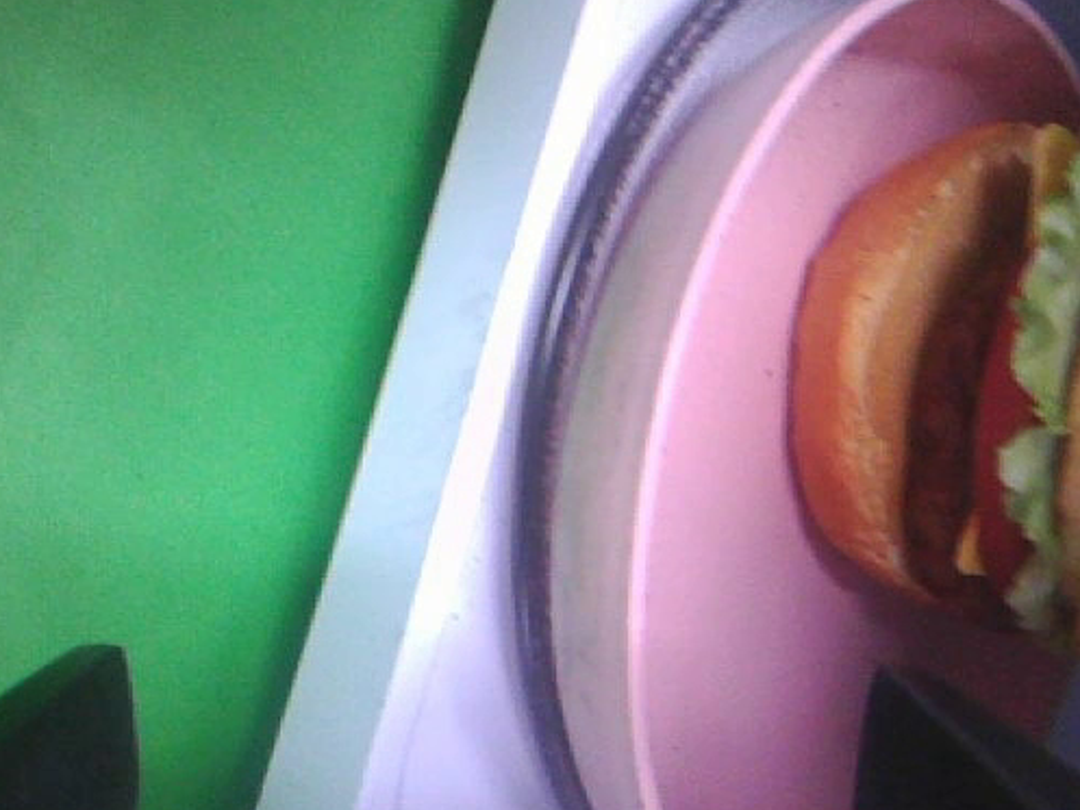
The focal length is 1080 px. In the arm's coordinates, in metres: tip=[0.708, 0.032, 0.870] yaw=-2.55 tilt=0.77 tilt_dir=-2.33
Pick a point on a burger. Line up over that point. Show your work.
Burger: pixel (989, 383)
Where the gripper would land: (135, 556)
Error right in the image ~ 0.122 m
Error up in the image ~ 0.028 m
Image right, in the arm's axes = (cos(yaw), sin(yaw)) = (cos(-2.55), sin(-2.55)) = (-0.830, -0.558)
Image up, in the arm's axes = (-sin(yaw), cos(yaw)) = (0.558, -0.830)
Move = error right * image right + error up * image up = 0.122 * (-0.830, -0.558) + 0.028 * (0.558, -0.830) = (-0.086, -0.091) m
New position = tip + move = (0.708, 0.032) + (-0.086, -0.091) = (0.622, -0.059) m
Length of the move = sqrt((-0.086)**2 + (-0.091)**2) = 0.125 m
Lined up to begin with (within 0.02 m)? 0.125 >= 0.02, so no
